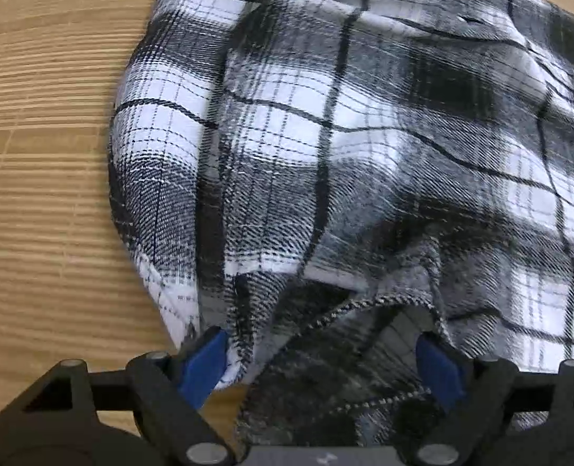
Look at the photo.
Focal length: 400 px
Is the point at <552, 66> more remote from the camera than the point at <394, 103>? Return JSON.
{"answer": true}
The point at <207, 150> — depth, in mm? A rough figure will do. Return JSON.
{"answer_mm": 198}
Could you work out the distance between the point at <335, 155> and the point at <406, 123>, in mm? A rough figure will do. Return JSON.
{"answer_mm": 53}
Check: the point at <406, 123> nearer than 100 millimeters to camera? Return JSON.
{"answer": false}
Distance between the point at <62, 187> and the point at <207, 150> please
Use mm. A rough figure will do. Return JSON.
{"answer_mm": 81}
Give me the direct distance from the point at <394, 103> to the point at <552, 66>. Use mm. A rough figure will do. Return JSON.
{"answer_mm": 176}
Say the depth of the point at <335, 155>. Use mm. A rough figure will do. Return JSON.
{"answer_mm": 200}
